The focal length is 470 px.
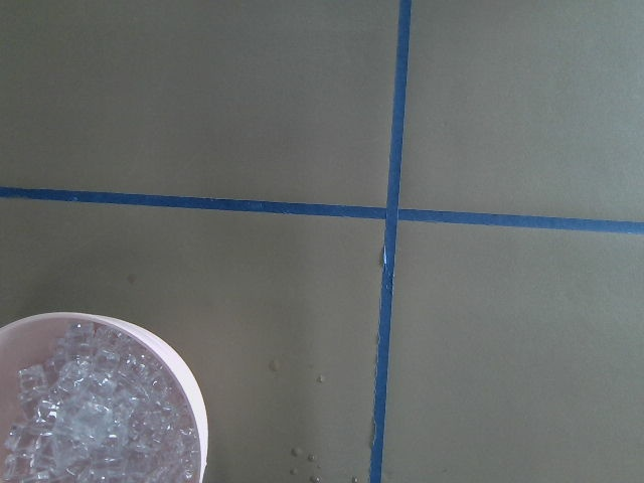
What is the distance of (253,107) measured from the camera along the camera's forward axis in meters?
0.42

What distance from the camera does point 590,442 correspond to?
400 mm

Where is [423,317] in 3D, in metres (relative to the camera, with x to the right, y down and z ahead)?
(0.088, 0.068, 0.410)

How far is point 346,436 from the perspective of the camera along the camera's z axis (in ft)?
1.35

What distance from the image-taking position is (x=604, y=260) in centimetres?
40.2

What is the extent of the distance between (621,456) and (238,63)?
1.580 ft

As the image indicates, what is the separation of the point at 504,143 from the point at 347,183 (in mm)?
142

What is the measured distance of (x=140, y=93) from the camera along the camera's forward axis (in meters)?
0.43

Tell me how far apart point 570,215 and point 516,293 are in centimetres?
8.2

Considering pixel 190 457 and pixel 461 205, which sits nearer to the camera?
pixel 190 457

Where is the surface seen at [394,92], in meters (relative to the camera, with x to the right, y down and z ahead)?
(0.064, -0.132, 0.414)

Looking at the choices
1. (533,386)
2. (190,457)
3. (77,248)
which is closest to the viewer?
(190,457)

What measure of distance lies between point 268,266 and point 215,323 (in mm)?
70

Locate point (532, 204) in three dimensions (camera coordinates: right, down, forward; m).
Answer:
(0.183, -0.031, 0.406)

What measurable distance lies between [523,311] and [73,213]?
0.41m

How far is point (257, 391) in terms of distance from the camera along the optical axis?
0.42m

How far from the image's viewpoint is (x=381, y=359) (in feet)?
1.35

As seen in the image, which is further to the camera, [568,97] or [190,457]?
[568,97]

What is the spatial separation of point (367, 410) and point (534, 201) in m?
0.23

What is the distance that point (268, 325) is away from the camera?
1.371ft

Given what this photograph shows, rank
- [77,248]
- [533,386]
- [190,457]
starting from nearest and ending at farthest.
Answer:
1. [190,457]
2. [533,386]
3. [77,248]

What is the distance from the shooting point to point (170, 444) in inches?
14.92
